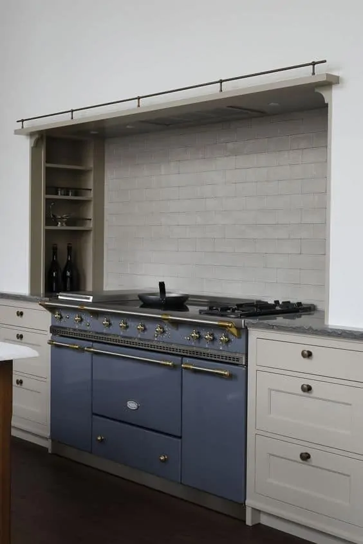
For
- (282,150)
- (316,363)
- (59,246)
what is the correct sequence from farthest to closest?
(59,246) → (282,150) → (316,363)

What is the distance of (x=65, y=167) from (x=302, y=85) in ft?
8.47

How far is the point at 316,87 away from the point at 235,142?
4.03ft

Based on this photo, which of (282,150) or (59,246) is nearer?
(282,150)

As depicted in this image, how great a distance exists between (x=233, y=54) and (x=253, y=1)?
0.94ft

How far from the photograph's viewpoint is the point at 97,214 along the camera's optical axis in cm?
606

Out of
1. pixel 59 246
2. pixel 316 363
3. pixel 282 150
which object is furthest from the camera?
pixel 59 246

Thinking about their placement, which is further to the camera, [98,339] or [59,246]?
[59,246]

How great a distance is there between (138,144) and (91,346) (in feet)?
5.28

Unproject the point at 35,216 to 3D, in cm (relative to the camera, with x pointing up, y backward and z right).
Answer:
(41, -580, -106)

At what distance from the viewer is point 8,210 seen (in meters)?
6.00

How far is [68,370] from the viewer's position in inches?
202

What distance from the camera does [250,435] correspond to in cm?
398

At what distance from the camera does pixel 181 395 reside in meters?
4.32

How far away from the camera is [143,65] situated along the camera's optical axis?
4.88 meters

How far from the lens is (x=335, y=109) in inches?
147

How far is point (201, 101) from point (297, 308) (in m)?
1.24

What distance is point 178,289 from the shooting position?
17.9 feet

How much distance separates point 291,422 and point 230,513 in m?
0.70

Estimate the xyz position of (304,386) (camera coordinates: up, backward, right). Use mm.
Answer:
(-534, -3721, 573)

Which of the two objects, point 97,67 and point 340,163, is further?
point 97,67

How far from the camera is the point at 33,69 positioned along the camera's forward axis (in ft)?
19.2

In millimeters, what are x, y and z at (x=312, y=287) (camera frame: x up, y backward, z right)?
(-91, -4602, 757)
